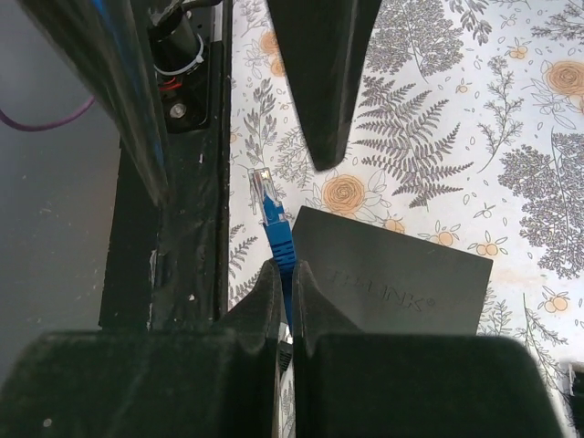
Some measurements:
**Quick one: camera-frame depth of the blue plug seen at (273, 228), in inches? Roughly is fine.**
5in.

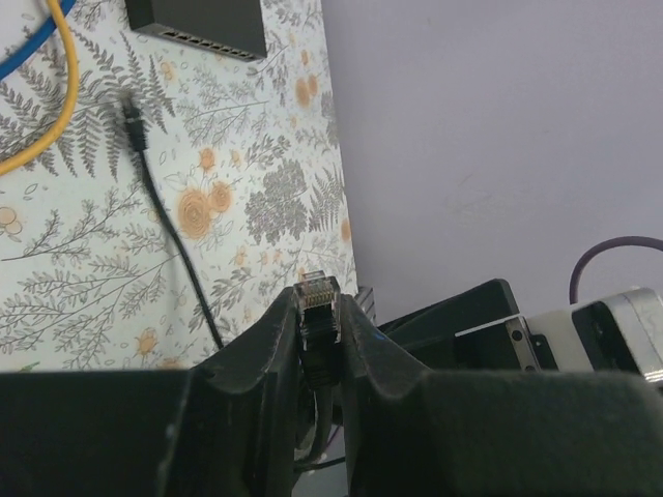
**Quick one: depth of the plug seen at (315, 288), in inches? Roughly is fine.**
5in.

